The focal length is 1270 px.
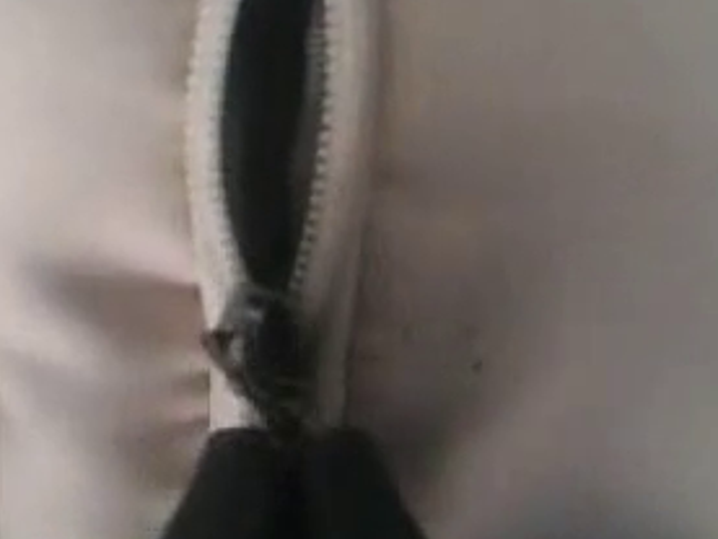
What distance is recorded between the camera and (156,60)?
13.0 centimetres

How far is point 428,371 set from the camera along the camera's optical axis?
13.7 cm

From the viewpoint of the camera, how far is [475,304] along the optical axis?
13.6cm

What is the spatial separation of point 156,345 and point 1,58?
35 millimetres

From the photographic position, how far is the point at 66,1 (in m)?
0.130

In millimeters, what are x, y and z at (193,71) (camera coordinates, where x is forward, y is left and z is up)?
(129, 17, 20)

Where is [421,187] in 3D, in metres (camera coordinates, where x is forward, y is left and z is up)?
(0.135, -0.007, 0.009)

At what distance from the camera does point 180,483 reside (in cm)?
13.9

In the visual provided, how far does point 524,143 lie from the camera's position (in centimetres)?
13.4

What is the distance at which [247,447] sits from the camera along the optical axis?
111 mm

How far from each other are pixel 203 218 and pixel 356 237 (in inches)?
0.63

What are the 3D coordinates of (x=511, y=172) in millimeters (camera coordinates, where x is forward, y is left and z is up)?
(135, -16, 10)

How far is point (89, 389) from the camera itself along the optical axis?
138mm

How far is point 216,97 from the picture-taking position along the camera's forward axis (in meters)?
0.126

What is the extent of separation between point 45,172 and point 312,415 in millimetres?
39
